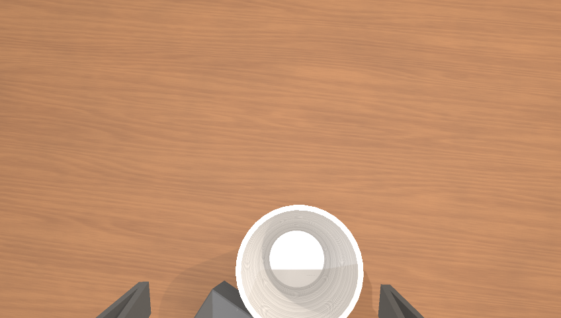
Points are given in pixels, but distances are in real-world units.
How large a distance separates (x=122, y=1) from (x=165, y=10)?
4.6 cm

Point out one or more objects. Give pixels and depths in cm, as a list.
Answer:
- cup (299,265): 29.1 cm

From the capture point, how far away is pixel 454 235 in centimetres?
29.7

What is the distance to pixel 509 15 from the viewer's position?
1.110 feet

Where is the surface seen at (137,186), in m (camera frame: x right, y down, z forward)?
(-0.129, 0.025, 0.314)

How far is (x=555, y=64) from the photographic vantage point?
1.071 ft

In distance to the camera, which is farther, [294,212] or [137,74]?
[137,74]

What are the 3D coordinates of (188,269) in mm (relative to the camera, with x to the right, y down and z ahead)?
(-79, 94, 297)

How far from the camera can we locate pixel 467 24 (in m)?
0.34

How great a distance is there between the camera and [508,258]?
0.956ft

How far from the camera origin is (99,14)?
352mm

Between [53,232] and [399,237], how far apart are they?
30.1 cm

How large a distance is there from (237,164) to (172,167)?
0.194 feet

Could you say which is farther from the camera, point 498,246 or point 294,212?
point 498,246

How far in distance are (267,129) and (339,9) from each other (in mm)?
141

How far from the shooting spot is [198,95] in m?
0.33

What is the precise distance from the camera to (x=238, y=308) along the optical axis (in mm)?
244
